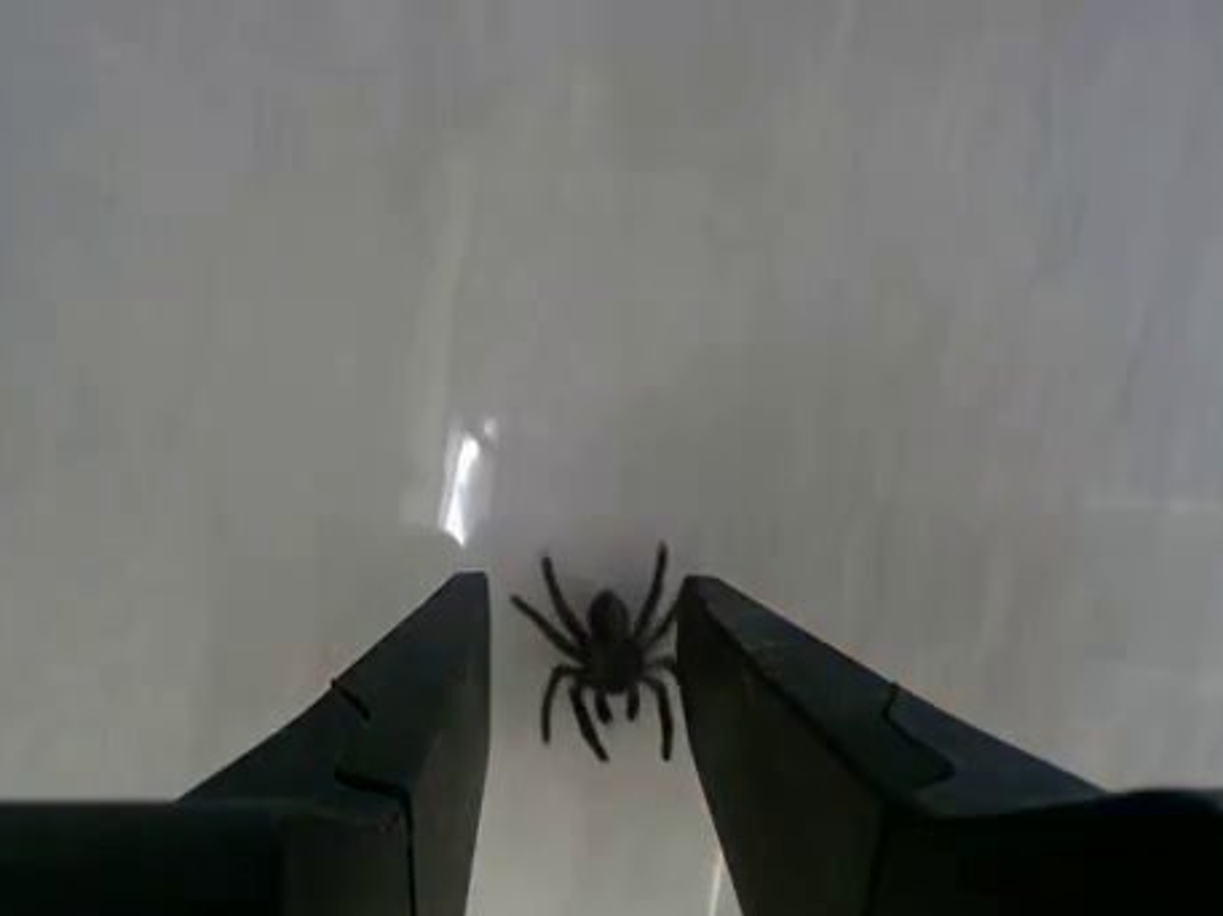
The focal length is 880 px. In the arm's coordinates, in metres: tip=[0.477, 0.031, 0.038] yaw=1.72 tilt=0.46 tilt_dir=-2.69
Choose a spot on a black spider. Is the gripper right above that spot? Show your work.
Black spider: at (608, 644)
Going straight down, the gripper lands at: (613, 611)
Gap right in the image ≈ -0.001 m
Gap up in the image ≈ -0.006 m
Image right, in the arm's axes = (cos(yaw), sin(yaw)) = (cos(1.72), sin(1.72)) = (-0.149, 0.989)
Image up, in the arm's axes = (-sin(yaw), cos(yaw)) = (-0.989, -0.149)
Move = gap right · image right + gap up · image up = -0.001 · (-0.149, 0.989) + (-0.006) · (-0.989, -0.149) = (0.006, 0.000) m
Goal = tip + move = (0.477, 0.031) + (0.006, 0.000) = (0.483, 0.031) m
Distance to move = √(0.006² + 0.000²) = 0.006 m
Lined up (within 0.02 m)? 0.006 < 0.02, so yes
